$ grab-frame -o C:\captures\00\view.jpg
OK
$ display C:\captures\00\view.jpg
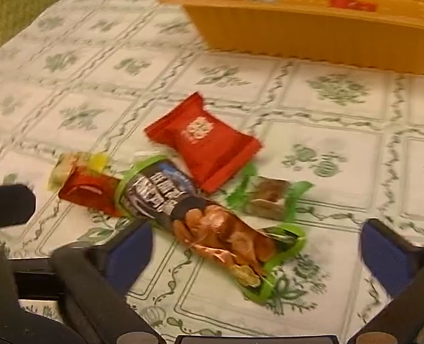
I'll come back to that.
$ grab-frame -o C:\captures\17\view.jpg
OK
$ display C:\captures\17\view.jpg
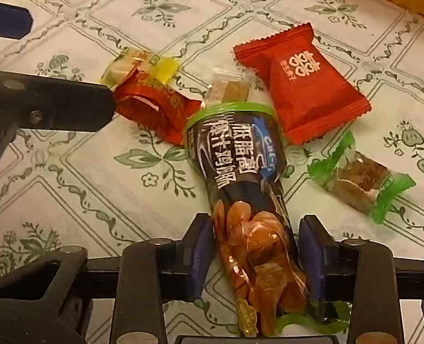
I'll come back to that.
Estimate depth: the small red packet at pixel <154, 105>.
20.0 centimetres

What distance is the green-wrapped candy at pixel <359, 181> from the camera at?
17.3 centimetres

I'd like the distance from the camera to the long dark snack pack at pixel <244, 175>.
15.6 centimetres

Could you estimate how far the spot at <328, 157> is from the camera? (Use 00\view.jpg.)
26.2 centimetres

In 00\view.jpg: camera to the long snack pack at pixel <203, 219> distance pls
20.8 centimetres

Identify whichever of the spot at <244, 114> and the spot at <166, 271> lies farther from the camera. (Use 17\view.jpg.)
the spot at <244, 114>

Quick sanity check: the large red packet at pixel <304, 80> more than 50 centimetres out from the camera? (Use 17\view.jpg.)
no

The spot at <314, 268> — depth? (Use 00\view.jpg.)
20.6 centimetres

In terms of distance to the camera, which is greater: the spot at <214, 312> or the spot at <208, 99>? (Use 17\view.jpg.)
the spot at <208, 99>

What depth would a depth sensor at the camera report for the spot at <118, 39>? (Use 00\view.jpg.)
45.0 centimetres

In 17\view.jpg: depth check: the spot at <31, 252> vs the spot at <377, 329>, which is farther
the spot at <31, 252>

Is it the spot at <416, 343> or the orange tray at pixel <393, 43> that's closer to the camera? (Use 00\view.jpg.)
the spot at <416, 343>

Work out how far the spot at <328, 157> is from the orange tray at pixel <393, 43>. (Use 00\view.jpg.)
12.1 centimetres

